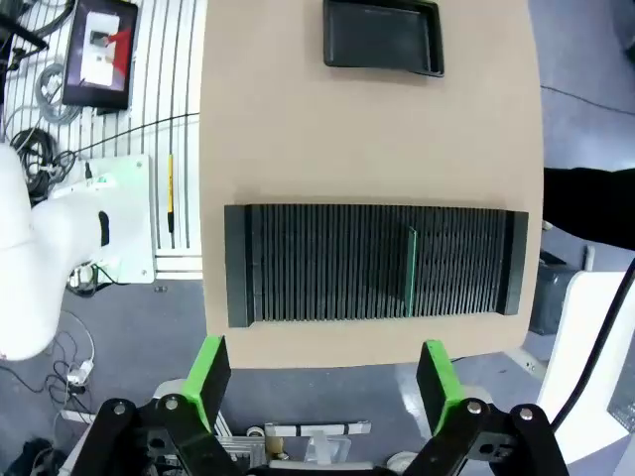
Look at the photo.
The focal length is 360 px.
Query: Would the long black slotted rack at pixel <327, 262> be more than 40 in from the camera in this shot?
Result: No
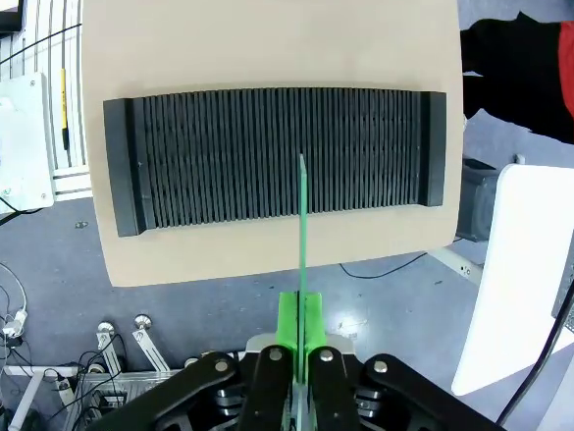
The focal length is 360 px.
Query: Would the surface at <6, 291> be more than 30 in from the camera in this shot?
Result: Yes
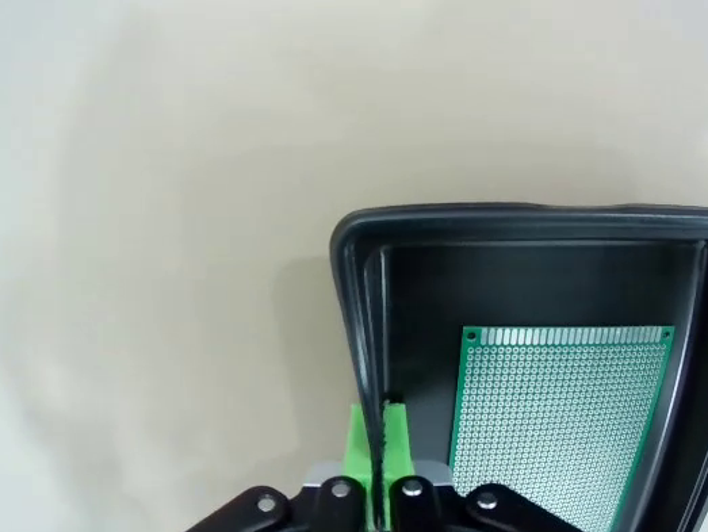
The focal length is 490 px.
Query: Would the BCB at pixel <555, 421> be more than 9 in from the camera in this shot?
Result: No
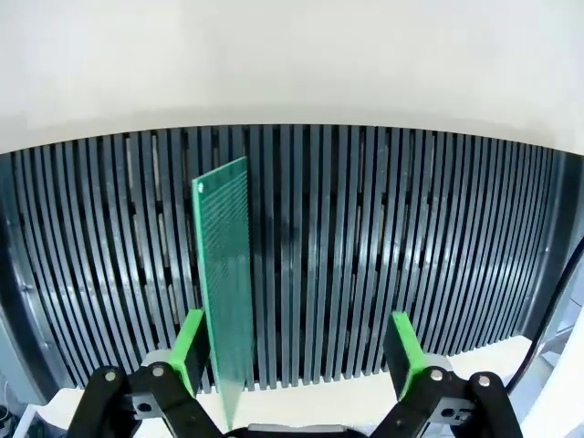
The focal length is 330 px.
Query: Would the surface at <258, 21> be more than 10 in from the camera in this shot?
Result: No
